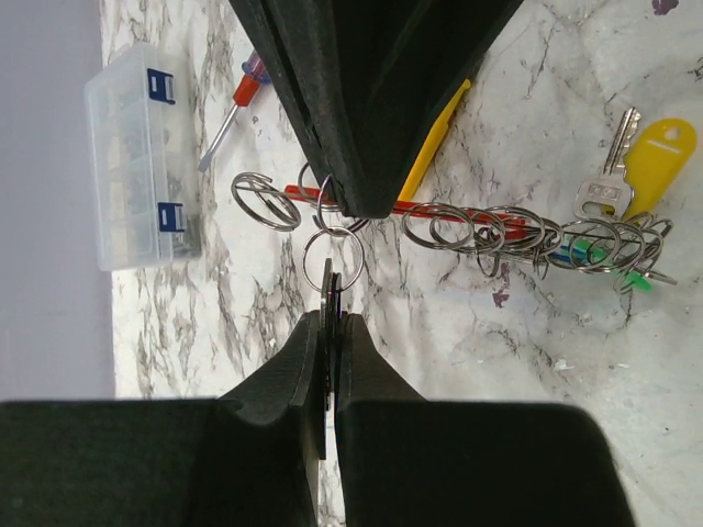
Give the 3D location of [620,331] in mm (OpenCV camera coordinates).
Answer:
(128, 30, 205)

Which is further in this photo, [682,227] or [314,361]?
[682,227]

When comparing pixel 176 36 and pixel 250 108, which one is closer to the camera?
pixel 250 108

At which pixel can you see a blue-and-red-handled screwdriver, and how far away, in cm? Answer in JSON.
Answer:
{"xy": [236, 105], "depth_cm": 34.9}

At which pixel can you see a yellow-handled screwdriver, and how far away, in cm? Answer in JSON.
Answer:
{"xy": [439, 137], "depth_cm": 25.0}

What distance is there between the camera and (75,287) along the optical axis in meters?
0.53

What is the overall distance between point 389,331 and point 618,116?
6.89 inches

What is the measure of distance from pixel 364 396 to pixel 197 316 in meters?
0.39

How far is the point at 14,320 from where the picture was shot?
1.570 ft

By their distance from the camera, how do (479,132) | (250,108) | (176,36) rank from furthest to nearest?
(176,36), (250,108), (479,132)

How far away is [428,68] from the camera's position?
0.325 feet

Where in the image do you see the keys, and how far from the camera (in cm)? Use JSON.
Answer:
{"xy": [648, 159], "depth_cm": 19.2}

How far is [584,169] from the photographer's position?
0.21 metres

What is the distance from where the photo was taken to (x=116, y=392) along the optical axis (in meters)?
0.56

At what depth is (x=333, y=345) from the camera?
120 mm

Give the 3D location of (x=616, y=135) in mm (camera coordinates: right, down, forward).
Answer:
(124, -63, 201)

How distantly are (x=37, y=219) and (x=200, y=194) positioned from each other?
0.23 metres

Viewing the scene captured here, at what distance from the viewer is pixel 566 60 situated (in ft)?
0.70

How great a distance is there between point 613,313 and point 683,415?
0.05 metres

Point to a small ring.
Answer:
(333, 259)

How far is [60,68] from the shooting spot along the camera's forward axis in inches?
19.78
